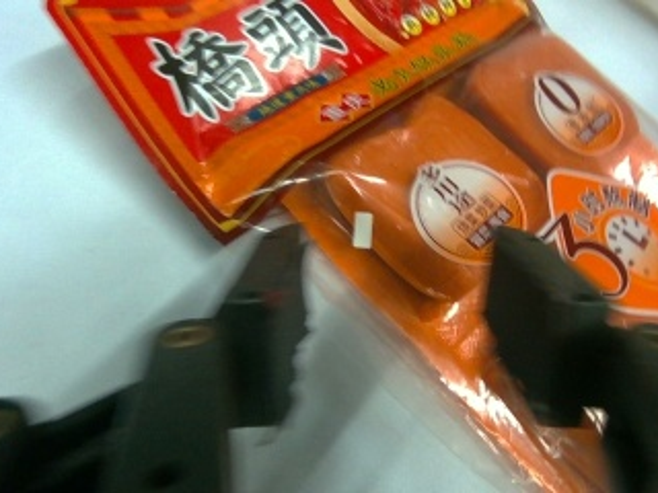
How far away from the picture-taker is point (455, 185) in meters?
0.134

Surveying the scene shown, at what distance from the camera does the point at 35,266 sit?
0.409ft

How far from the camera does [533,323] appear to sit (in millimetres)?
79

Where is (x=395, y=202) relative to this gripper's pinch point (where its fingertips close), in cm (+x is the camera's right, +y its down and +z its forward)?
(0.3, -2.1, 1.7)

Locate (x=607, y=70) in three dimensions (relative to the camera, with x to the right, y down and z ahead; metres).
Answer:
(0.133, -0.084, 0.204)

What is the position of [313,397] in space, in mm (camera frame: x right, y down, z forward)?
(-4, 41, 123)

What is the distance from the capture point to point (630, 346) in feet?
0.211

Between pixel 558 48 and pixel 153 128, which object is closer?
pixel 153 128

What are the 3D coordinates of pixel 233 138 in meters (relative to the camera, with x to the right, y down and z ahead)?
(-0.029, -0.033, 0.140)

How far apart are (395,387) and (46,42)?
0.160 meters

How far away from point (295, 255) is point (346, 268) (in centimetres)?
4.1

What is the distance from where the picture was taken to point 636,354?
2.45 inches

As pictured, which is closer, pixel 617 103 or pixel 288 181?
pixel 288 181

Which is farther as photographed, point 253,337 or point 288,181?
point 288,181

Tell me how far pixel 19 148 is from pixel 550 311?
5.90 inches

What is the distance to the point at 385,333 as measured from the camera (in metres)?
0.134

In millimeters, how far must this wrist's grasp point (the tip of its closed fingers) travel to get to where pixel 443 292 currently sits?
22

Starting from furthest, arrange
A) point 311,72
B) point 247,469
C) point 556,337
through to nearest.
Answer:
point 311,72 → point 247,469 → point 556,337

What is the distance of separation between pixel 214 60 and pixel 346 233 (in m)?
0.074

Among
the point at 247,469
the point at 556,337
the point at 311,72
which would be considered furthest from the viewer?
the point at 311,72

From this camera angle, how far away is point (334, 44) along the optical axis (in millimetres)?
163

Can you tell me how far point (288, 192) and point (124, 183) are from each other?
51 mm

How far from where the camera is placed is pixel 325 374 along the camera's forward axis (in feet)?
0.413

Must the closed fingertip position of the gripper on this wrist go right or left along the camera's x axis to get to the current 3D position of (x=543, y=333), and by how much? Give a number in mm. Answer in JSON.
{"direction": "right", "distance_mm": 21}

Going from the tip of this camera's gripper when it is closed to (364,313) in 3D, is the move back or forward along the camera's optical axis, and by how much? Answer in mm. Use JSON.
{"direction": "forward", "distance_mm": 22}

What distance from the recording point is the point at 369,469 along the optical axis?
0.118 meters

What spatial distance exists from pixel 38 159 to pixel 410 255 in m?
0.114
